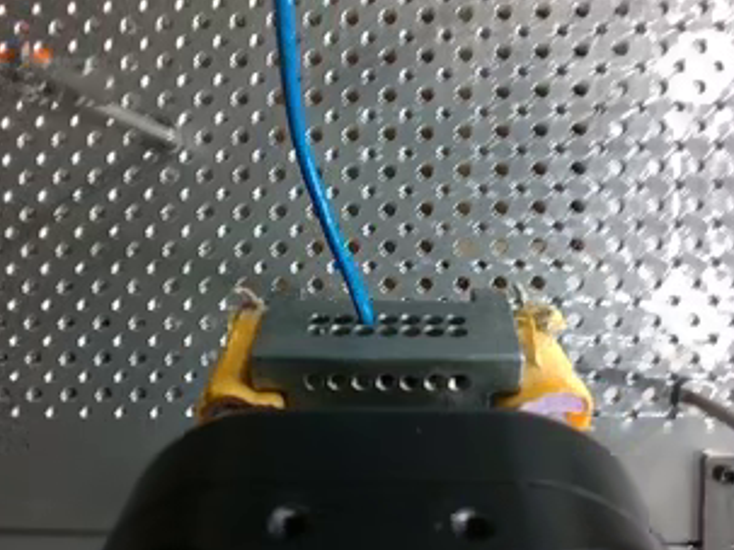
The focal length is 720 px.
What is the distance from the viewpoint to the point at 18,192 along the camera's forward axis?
41.2 centimetres

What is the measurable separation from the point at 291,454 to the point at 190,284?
339 millimetres

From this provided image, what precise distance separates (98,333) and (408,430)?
1.195ft

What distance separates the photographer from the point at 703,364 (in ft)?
1.254

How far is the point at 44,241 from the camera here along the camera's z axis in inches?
16.23

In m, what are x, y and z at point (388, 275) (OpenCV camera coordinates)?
(0.012, 0.000, 0.397)

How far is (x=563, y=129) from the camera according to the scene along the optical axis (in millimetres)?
386

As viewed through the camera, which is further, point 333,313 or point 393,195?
point 393,195

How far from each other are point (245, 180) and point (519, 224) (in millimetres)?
152

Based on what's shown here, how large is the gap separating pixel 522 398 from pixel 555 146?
29.8 centimetres

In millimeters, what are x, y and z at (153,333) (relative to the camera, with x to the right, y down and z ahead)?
(-119, 33, 410)

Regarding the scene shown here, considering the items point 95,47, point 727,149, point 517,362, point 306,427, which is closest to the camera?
point 306,427

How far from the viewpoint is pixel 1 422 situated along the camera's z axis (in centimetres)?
42.0

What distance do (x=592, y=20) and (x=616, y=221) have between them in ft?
0.349

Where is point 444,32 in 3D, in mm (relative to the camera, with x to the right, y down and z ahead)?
(41, -129, 390)

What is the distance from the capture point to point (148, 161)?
406 millimetres

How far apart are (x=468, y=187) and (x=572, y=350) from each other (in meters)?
0.104

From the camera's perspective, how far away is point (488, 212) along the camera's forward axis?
0.390 meters

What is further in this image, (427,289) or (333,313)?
(427,289)

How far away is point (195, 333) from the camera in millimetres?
408

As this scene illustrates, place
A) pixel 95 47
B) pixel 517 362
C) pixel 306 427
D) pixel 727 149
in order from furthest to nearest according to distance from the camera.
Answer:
pixel 95 47 → pixel 727 149 → pixel 517 362 → pixel 306 427

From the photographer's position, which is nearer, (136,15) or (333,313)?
(333,313)

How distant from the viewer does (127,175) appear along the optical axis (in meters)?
0.408
